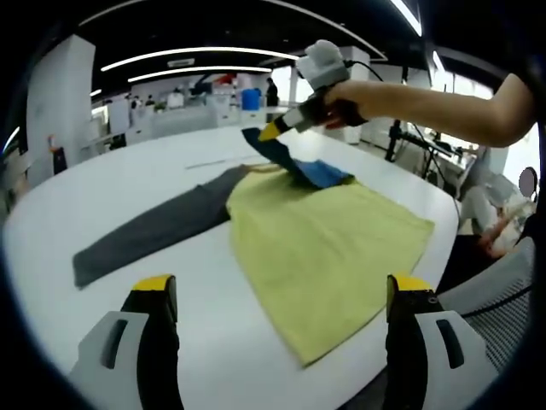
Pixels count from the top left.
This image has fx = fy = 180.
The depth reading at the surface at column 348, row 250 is 0.238 metres.
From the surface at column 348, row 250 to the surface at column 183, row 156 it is 0.564 metres.
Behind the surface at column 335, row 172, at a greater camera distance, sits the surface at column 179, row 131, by 0.461 metres.
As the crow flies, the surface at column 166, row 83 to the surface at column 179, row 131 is 6.087 metres.
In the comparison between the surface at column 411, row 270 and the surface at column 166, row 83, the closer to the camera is the surface at column 411, row 270.
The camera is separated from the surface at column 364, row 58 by 3.170 metres.
